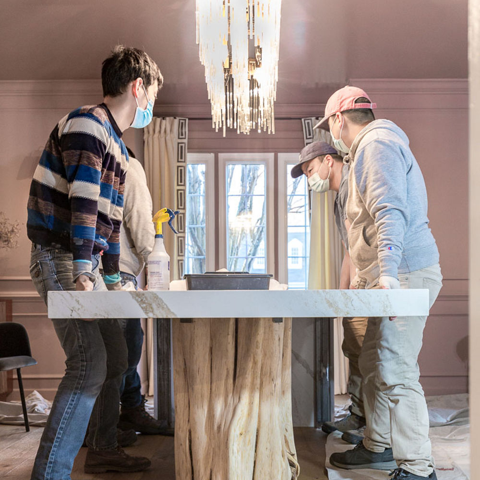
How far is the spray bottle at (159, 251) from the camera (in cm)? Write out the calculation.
Opposite edges: (166, 207), (156, 290)
Physical size ≈ 24.8 cm
Apparent size = √((166 - 156)² + (290 - 207)²) = 84 px
Focal length ≈ 530 px
Distance = focal length × physical size / apparent size = 530 × 24.8 / 84 = 156.5 cm
